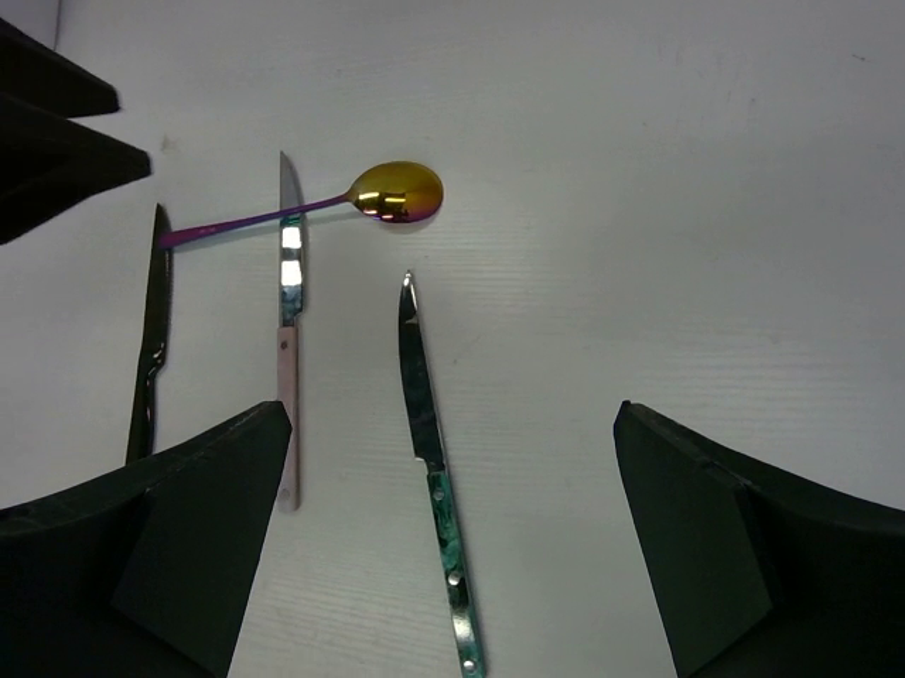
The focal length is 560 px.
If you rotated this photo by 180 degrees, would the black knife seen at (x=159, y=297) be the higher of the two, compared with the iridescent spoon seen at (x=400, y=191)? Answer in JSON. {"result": "yes"}
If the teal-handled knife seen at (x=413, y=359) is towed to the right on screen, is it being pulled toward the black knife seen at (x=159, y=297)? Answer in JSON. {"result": "no"}
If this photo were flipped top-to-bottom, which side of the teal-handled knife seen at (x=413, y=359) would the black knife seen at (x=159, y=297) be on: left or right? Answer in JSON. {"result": "left"}
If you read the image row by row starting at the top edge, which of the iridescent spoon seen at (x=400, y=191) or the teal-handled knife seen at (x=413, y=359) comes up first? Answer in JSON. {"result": "the iridescent spoon"}
